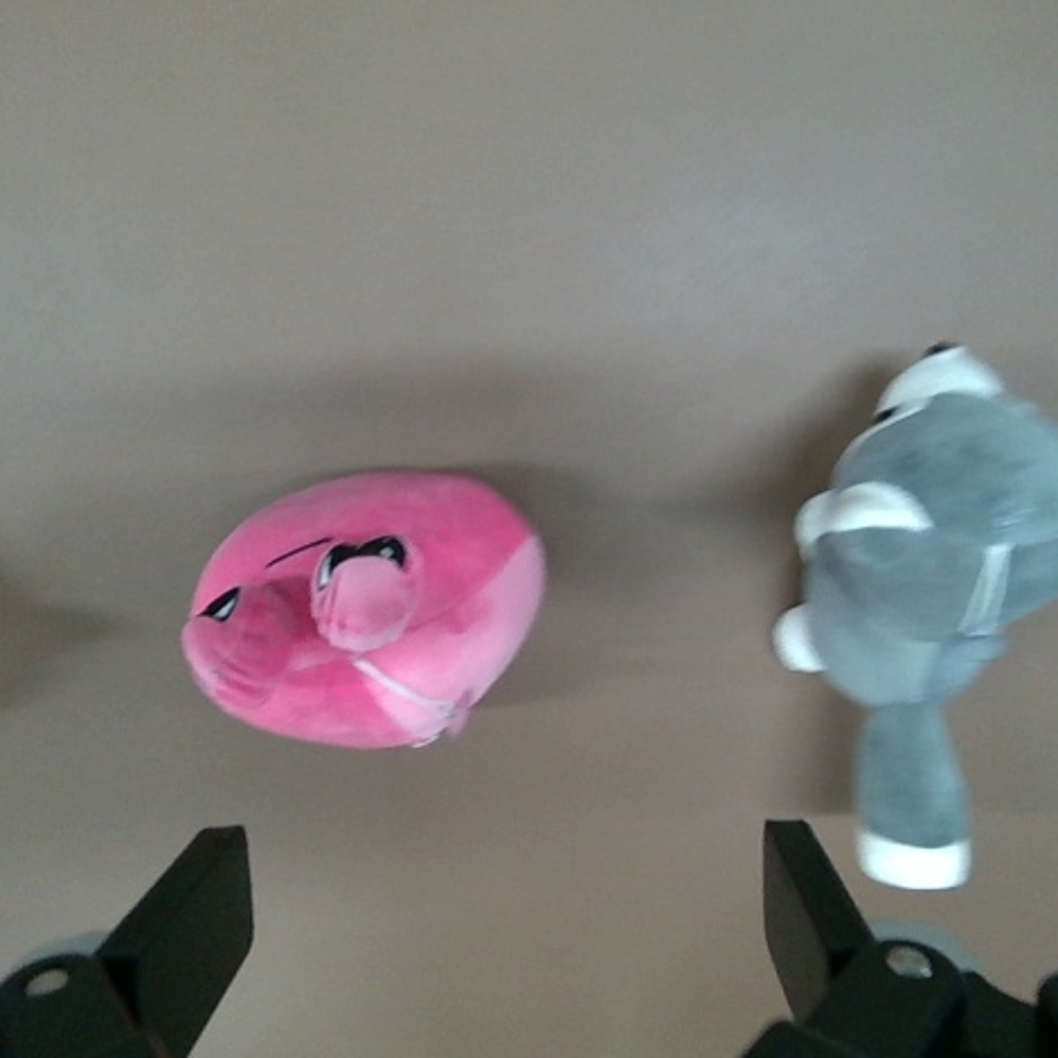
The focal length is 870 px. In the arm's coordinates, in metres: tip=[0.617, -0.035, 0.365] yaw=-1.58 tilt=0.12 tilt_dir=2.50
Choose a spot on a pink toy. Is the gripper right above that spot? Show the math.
Pink toy: at (363, 606)
Spot straight below the gripper: (585, 490)
Gap right in the image: about -0.081 m
Gap up in the image: about -0.013 m
Image right, in the arm's axes = (cos(yaw), sin(yaw)) = (cos(-1.58), sin(-1.58)) = (-0.009, -1.000)
Image up, in the arm's axes = (-sin(yaw), cos(yaw)) = (1.000, -0.009)
Move = gap right * image right + gap up * image up = -0.081 * (-0.009, -1.000) + (-0.013) * (1.000, -0.009) = (-0.012, 0.081) m
New position = tip + move = (0.617, -0.035) + (-0.012, 0.081) = (0.605, 0.046) m
Length of the move = sqrt((-0.012)^2 + 0.081^2) = 0.082 m
Lined up (within 0.02 m)? 0.082 >= 0.02, so no
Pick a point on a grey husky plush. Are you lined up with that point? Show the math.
Grey husky plush: at (969, 512)
Spot straight below the gripper: (585, 490)
Gap right in the image: about 0.168 m
Gap up in the image: about 0.017 m, after correcting for the viewing angle (in raw pixels, the point is below the landing spot)
Image right, in the arm's axes = (cos(yaw), sin(yaw)) = (cos(-1.58), sin(-1.58)) = (-0.009, -1.000)
Image up, in the arm's axes = (-sin(yaw), cos(yaw)) = (1.000, -0.009)
Move = gap right * image right + gap up * image up = 0.168 * (-0.009, -1.000) + 0.017 * (1.000, -0.009) = (0.015, -0.168) m
New position = tip + move = (0.617, -0.035) + (0.015, -0.168) = (0.632, -0.203) m
Length of the move = sqrt(0.015^2 + (-0.168)^2) = 0.169 m
Lined up (within 0.02 m)? 0.169 >= 0.02, so no
